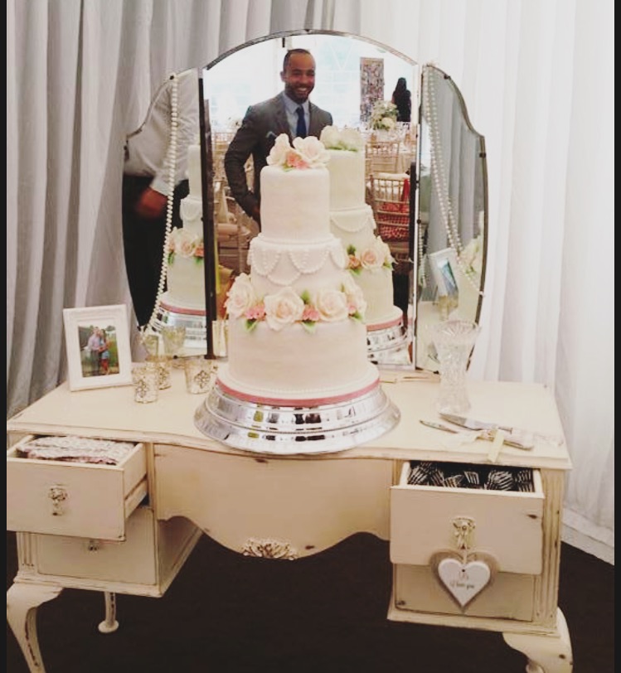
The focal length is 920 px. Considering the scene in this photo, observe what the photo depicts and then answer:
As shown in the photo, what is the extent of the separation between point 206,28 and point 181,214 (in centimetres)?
62

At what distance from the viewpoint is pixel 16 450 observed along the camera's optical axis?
1.61 m

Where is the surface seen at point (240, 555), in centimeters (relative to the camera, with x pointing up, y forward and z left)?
(-56, 236, 18)

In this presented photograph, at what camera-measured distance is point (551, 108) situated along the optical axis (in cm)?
217

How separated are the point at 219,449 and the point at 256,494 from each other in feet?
0.33

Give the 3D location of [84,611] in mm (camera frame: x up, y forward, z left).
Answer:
(-627, 2105, 517)

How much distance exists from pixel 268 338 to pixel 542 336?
99 centimetres

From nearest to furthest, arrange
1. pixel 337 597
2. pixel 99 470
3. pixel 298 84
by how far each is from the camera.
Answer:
pixel 99 470 < pixel 298 84 < pixel 337 597

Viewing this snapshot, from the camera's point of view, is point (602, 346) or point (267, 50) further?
point (602, 346)

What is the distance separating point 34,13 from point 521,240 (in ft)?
4.20

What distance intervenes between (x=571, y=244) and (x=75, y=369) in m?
1.18

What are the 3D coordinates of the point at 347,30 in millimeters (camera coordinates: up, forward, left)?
(770, 2318, -94)

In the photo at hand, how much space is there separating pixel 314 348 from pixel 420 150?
0.49m

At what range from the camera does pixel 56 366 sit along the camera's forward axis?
7.81ft

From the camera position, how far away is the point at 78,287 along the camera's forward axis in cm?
234

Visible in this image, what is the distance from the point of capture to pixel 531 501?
4.58 ft

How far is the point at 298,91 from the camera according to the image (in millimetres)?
1777

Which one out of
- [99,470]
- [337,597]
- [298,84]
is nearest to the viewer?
[99,470]

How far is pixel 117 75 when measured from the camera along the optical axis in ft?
7.50

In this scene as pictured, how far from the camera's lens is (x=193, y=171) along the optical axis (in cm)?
188

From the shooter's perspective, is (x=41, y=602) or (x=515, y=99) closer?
(x=41, y=602)

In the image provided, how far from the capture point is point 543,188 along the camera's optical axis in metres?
2.23
